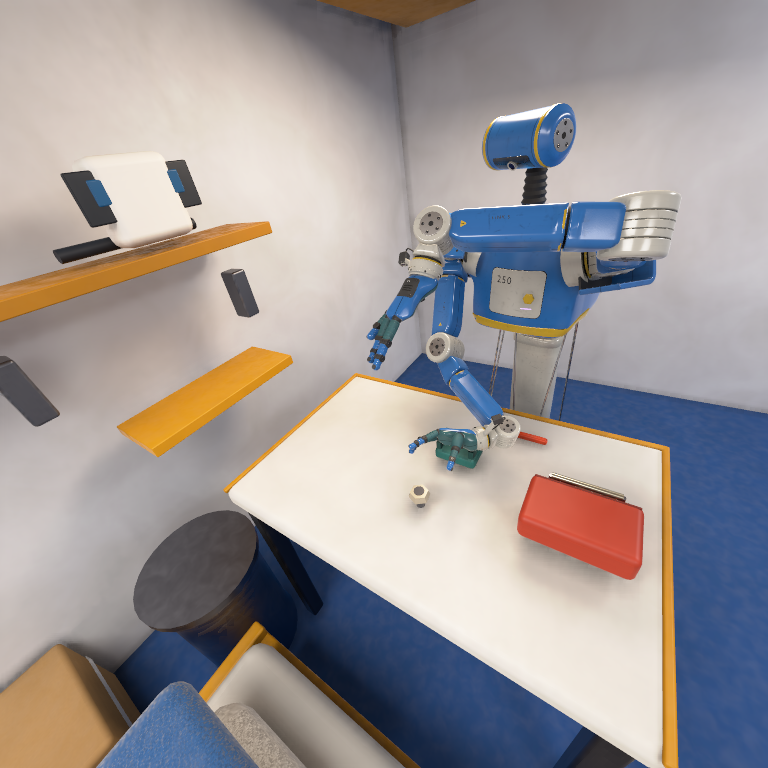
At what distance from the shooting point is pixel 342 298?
7.044 ft

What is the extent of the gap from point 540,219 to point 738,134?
6.287 feet

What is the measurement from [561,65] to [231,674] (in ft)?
9.60

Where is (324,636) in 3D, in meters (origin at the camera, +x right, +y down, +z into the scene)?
(-0.251, 1.065, 1.422)

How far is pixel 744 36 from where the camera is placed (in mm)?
1398

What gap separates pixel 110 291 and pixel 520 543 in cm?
147.2

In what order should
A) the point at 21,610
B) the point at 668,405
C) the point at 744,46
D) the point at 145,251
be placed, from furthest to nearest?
the point at 668,405 > the point at 744,46 > the point at 21,610 > the point at 145,251

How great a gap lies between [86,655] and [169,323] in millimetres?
1342

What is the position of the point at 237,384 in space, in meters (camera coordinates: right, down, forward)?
(-0.558, 0.002, 1.285)

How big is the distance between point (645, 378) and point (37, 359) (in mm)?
3131

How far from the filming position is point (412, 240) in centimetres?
268.5

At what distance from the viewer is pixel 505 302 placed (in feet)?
3.33

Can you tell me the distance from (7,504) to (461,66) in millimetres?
2871

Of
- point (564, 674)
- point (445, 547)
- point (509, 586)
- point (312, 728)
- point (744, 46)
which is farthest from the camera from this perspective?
point (744, 46)

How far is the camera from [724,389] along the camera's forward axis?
2102mm

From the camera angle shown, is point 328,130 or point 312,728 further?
point 328,130

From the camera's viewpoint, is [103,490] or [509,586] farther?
[103,490]

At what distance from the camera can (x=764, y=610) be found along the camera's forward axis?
4.205 ft

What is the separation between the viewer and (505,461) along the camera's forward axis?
975mm

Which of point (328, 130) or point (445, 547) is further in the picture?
point (328, 130)

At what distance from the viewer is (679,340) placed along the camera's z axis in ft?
6.86

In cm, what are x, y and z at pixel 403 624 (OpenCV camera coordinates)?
(8.2, 101.0, 141.6)

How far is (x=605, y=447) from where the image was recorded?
964 millimetres
